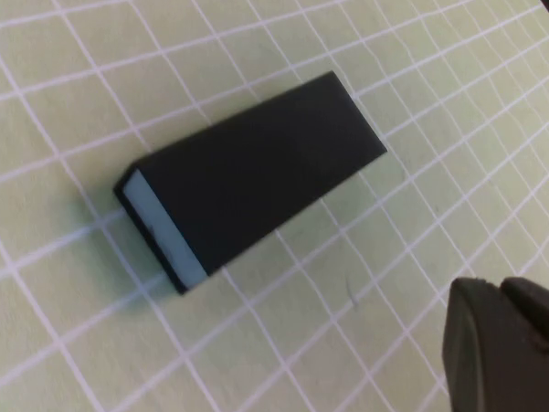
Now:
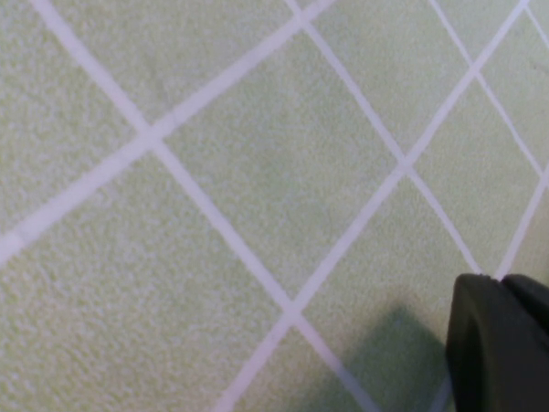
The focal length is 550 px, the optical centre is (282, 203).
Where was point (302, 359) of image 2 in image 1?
[107, 99]
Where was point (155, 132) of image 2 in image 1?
[72, 28]
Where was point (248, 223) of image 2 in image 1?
[97, 59]
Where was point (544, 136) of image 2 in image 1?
[266, 83]
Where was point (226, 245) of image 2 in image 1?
[88, 61]
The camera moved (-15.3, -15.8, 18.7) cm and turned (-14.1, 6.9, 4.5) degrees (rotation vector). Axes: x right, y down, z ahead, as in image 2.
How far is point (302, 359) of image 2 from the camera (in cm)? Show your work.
Same point in image 1: (107, 99)
Lens distortion: small
With the camera's turn undone = (107, 99) rotated by (14.1, -6.9, -4.5) degrees = (-2, -41)
Parallax in y = -41 - 359 = -400 px
Pixels from centre = -41 - 203 = -244 px
Depth = (focal length * move down - pixels from centre * move ahead) / parallax = (550 * (-15.8) - (-244) * 18.7) / (-400) = (-8690 - (-4562.8)) / (-400) = -4127.2 / (-400) = 10.3 cm
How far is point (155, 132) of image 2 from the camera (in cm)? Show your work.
Same point in image 1: (72, 28)
Lens distortion: small
With the camera's turn undone = (72, 28) rotated by (14.1, -6.9, -4.5) degrees = (-62, -130)
Parallax in y = -130 - 132 = -262 px
Pixels from centre = -130 - 203 = -333 px
Depth = (focal length * move down - pixels from centre * move ahead) / parallax = (550 * (-15.8) - (-333) * 18.7) / (-262) = (-8690 - (-6227.1)) / (-262) = -2462.9 / (-262) = 9.4 cm
